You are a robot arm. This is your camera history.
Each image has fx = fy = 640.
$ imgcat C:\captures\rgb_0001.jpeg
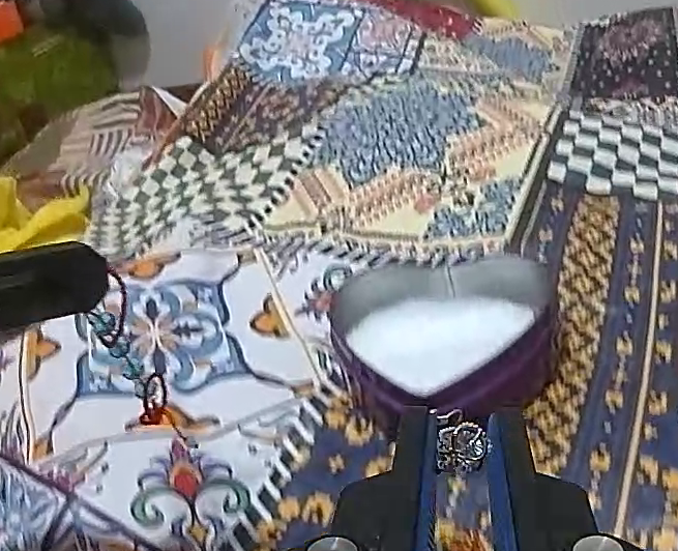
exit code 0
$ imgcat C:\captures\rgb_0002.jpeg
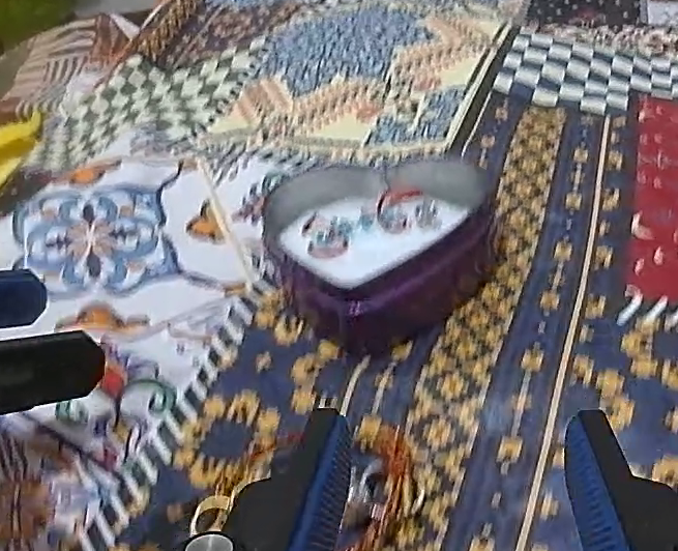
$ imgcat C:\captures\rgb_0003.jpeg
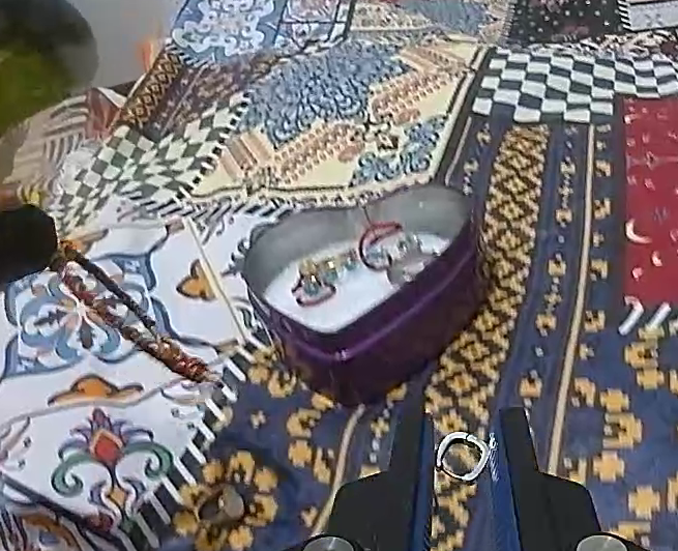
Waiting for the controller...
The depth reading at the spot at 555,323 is 22.7cm.
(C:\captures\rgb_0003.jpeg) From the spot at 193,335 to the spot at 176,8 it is 59.4cm.
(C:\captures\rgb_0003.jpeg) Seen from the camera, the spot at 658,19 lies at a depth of 59.8cm.
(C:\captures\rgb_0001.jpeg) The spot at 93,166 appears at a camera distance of 109.4cm.
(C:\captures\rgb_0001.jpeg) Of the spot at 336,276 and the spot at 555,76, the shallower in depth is the spot at 336,276.
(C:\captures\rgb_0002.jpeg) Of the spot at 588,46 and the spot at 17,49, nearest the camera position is the spot at 588,46.
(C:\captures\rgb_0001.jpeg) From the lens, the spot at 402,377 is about 24.4cm away.
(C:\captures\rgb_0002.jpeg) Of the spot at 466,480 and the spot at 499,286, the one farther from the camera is the spot at 499,286.
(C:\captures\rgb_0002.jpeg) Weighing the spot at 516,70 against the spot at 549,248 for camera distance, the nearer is the spot at 549,248.
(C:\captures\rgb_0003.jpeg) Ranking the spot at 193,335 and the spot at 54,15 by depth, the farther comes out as the spot at 54,15.
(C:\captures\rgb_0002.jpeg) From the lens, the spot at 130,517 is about 20.7cm away.
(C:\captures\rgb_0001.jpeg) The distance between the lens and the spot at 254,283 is 37.3cm.
